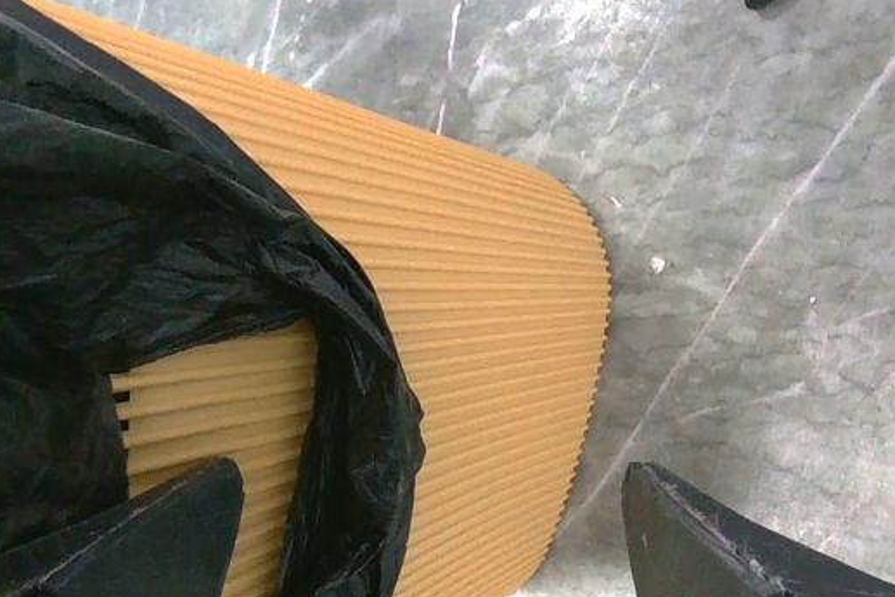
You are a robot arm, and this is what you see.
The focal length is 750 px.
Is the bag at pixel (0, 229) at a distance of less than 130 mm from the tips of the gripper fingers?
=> Yes
